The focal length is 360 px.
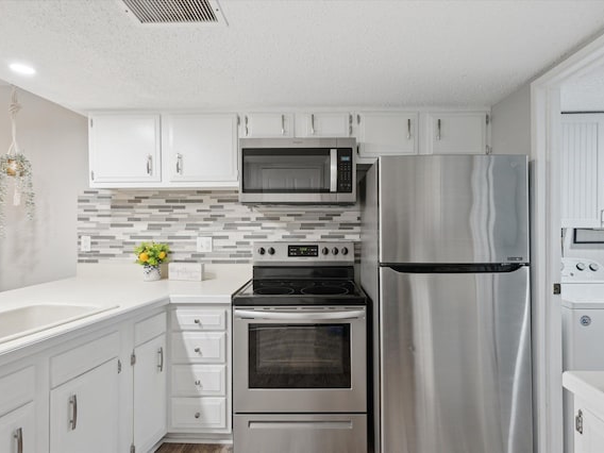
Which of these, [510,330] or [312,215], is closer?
[510,330]

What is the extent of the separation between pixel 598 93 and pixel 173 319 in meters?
2.85

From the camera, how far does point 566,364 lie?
192cm

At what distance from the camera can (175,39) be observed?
1.57 m

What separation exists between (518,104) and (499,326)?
125 centimetres

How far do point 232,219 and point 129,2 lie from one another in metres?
1.61

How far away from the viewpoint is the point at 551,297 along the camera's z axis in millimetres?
1803

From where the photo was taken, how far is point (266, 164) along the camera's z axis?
7.56ft

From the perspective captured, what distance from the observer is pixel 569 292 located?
213cm

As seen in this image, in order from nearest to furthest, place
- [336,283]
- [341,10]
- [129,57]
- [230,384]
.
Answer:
[341,10]
[129,57]
[230,384]
[336,283]

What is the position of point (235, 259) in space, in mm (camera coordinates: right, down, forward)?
(-494, 250, 2733)

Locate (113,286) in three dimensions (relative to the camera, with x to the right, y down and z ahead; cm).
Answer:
(-124, 39, 243)

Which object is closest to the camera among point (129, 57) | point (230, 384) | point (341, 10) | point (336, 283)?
point (341, 10)

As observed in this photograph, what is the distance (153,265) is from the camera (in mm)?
2624

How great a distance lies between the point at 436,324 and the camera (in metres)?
1.80

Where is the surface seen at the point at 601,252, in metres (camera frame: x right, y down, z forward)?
(2.18, 0.19, 2.57)

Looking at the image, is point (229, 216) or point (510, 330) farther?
point (229, 216)

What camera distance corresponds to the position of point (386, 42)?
5.10 ft

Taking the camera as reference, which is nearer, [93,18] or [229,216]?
[93,18]

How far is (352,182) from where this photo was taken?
2247 mm

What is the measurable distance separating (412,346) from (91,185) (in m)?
2.27

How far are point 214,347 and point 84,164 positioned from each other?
180 cm

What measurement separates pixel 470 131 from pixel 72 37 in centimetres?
222
